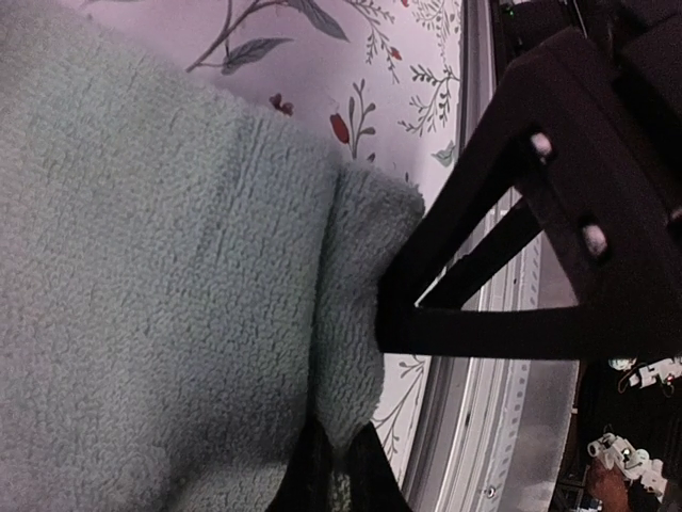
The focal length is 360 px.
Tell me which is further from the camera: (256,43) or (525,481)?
(525,481)

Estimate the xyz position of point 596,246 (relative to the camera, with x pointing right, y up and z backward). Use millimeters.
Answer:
(46, 1, -54)

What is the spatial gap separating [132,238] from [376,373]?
2.60 inches

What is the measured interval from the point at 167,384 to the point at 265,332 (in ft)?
0.085

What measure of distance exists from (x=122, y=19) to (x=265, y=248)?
69mm

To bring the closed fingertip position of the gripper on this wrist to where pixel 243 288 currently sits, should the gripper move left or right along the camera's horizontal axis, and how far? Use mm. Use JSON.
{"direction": "left", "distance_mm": 21}

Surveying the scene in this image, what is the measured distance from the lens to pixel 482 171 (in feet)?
0.238

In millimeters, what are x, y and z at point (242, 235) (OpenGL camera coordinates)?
(-21, 3, -79)

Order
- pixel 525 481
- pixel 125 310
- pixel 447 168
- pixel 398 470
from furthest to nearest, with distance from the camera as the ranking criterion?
pixel 525 481
pixel 447 168
pixel 398 470
pixel 125 310

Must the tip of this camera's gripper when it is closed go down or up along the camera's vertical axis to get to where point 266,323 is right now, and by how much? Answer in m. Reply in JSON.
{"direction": "up", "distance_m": 0.035}

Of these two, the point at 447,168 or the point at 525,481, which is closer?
the point at 447,168

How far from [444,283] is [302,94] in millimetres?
79

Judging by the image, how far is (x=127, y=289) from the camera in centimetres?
6.2

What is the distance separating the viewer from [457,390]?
182mm

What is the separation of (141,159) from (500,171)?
2.98 inches

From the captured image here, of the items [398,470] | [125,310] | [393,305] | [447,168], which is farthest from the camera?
[447,168]

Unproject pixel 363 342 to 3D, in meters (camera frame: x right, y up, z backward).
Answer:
(0.007, -0.023, -0.090)

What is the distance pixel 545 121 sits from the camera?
59 millimetres

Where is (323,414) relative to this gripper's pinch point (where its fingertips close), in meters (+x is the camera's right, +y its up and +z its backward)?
(-0.004, 0.011, 0.008)

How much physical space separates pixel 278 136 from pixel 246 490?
0.296 ft

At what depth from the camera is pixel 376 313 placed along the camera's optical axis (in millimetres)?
94

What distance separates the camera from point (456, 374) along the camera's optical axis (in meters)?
0.185

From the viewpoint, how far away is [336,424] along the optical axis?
83mm

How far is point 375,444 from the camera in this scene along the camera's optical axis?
3.07 inches

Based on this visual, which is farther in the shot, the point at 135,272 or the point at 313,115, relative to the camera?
the point at 313,115

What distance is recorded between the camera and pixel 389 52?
143mm

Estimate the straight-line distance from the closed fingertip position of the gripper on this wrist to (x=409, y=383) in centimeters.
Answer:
5.6
